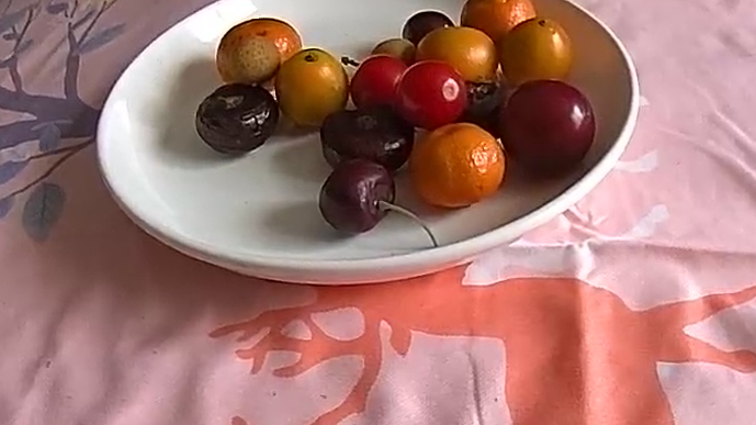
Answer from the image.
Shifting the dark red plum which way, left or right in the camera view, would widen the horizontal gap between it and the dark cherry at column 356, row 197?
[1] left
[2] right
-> 2
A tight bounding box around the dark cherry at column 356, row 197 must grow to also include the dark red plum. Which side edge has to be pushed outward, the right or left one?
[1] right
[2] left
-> 1
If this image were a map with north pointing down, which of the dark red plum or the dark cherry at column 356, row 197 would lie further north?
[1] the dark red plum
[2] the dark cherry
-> 2
